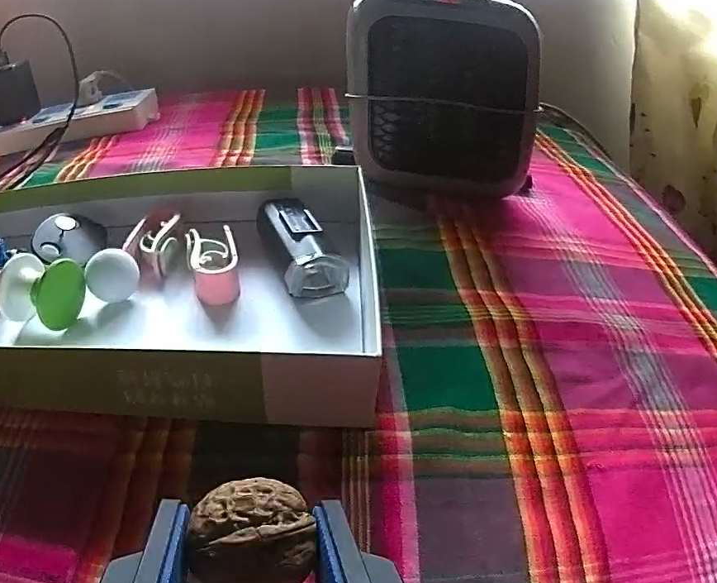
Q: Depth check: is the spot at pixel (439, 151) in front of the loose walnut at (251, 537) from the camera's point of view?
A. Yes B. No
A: B. No
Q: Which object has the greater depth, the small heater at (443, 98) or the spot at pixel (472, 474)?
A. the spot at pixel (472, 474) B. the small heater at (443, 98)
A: B. the small heater at (443, 98)
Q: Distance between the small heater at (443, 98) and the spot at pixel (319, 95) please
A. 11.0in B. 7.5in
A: A. 11.0in
